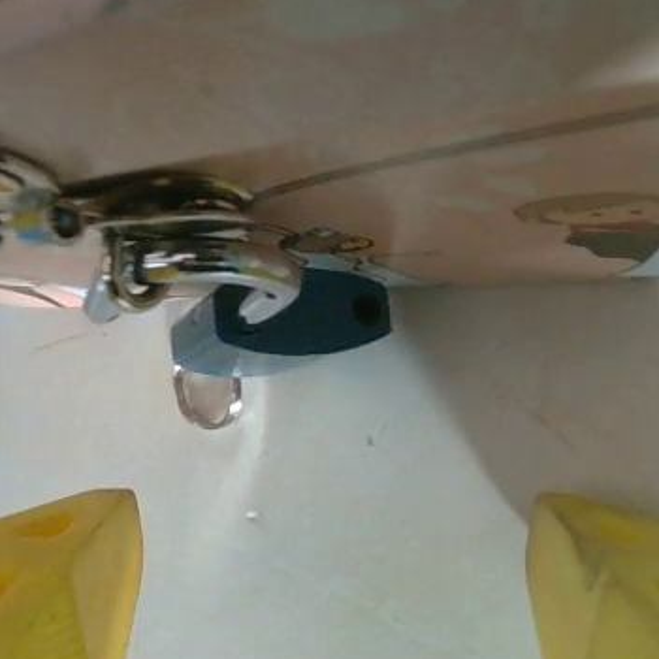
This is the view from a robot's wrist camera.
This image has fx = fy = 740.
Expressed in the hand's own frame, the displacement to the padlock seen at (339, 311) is 0.0 cm right, 2.4 cm up and 1.3 cm forward.
